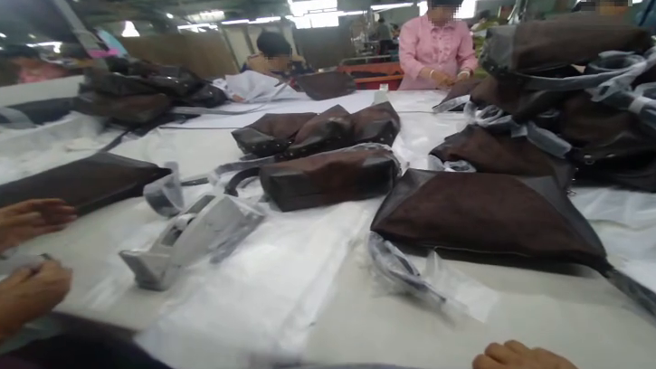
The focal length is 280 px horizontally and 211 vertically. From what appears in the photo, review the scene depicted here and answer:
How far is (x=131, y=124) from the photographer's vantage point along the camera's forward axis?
1356 mm

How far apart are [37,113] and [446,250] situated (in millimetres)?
1795

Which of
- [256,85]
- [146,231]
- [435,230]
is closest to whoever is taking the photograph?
[435,230]

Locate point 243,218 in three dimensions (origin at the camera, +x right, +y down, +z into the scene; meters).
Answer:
(-0.178, 0.095, 0.660)

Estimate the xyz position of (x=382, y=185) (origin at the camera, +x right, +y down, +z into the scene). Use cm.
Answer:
(12.7, 0.3, 63.2)

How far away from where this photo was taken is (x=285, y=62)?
1.63m

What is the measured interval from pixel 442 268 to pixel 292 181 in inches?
14.09

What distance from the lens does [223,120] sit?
1428 mm

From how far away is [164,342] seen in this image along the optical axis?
46.2 centimetres

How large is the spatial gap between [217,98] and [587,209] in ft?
5.77

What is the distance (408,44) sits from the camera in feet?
4.45

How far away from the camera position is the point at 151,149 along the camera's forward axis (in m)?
1.17

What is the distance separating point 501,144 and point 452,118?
19.25 inches

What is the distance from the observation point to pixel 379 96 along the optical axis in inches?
52.70

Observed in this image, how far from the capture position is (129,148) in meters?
1.22

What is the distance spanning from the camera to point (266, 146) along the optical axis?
34.96 inches

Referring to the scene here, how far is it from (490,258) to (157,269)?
0.55 m

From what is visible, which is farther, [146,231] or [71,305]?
[146,231]

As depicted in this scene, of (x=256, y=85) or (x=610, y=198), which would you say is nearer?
(x=610, y=198)

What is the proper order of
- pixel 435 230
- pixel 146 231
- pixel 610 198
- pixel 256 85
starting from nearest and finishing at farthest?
pixel 435 230 → pixel 610 198 → pixel 146 231 → pixel 256 85

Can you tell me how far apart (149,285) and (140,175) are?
47.5 centimetres

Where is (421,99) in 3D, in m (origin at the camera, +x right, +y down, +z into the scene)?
(0.490, -0.588, 1.373)

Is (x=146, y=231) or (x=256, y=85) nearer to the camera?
(x=146, y=231)
